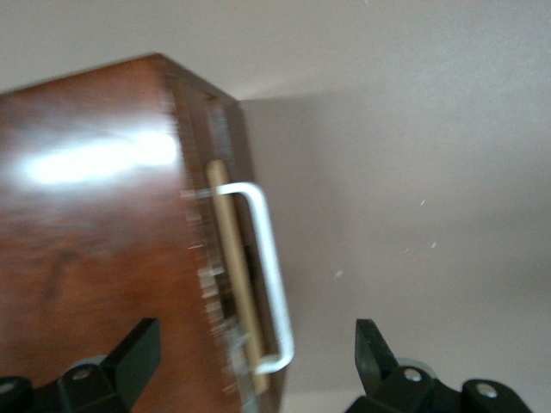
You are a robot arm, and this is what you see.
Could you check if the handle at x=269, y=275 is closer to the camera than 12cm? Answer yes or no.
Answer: No
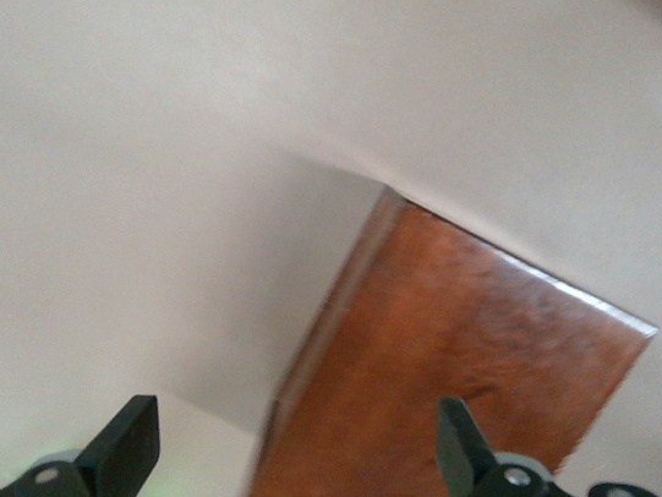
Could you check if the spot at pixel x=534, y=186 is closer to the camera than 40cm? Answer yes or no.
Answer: No
